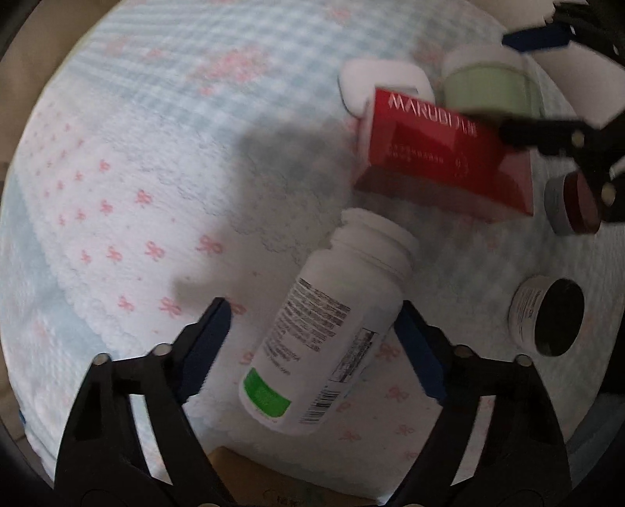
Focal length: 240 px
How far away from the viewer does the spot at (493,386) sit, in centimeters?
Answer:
Approximately 4.5 cm.
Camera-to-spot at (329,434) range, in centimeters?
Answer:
The camera is 10.0 cm from the spot at (329,434).
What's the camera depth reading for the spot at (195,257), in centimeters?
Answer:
Approximately 10.4 cm.
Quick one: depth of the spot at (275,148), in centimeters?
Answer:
About 10.5 cm from the camera.
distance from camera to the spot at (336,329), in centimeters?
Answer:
It's 6.4 cm away.
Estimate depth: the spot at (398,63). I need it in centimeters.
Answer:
Maybe 10.3 cm.
